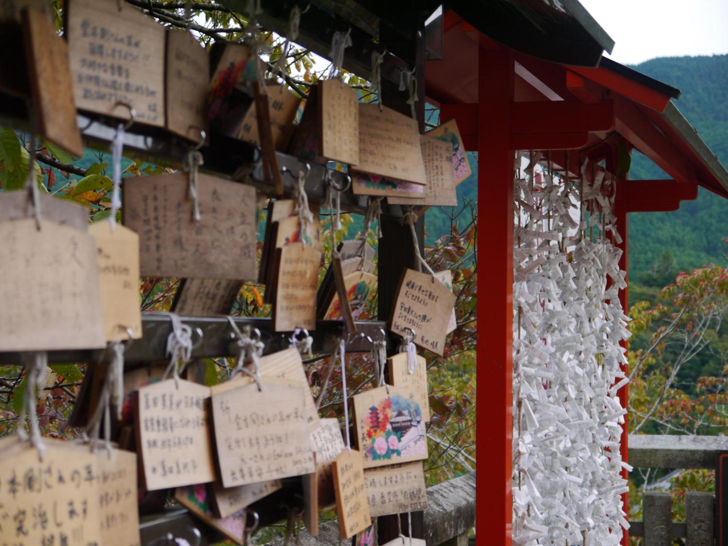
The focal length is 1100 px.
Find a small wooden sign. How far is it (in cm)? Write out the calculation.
Location: (50, 81)
Opposite edges: (34, 8), (66, 150)
Span in the image = √((66 - 34)² + (150 - 8)²) = 146 px
Actual span ≈ 9.1 cm
Depth = focal length · actual span / span in the image = 1100 · 9.1 / 146 = 68.6 cm
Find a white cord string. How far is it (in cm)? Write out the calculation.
Location: (116, 172)
Opposite edges: (112, 230), (119, 123)
Span in the image = √((119 - 112)² + (230 - 123)²) = 107 px
Actual span ≈ 7.3 cm
Depth = focal length · actual span / span in the image = 1100 · 7.3 / 107 = 75.0 cm
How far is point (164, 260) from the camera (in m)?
0.786
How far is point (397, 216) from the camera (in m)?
1.095
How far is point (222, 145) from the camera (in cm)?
83.6
